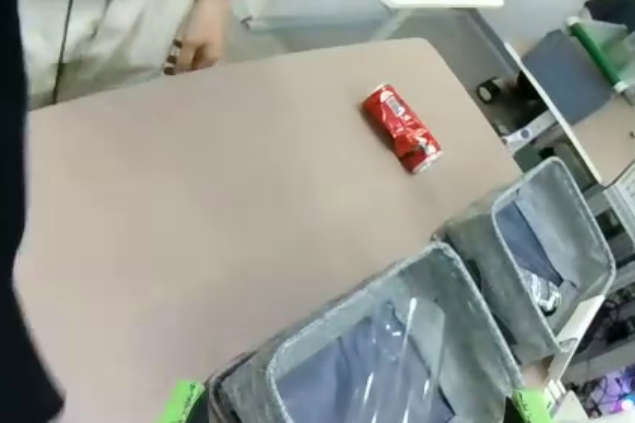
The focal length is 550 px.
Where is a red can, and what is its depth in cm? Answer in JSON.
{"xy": [416, 146], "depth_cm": 73.1}
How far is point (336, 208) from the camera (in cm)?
65.2
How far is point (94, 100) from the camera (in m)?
0.531
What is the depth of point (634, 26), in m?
2.451
